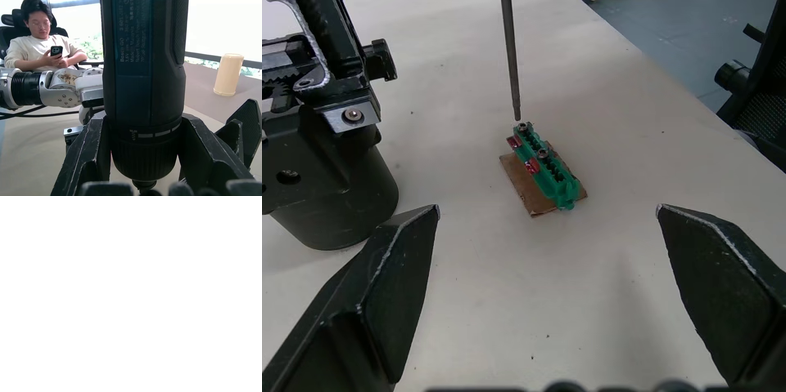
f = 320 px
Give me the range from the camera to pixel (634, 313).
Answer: Estimated at 0.111 meters.
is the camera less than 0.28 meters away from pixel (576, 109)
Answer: Yes.
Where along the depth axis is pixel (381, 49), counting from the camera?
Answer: 0.115 meters, roughly.
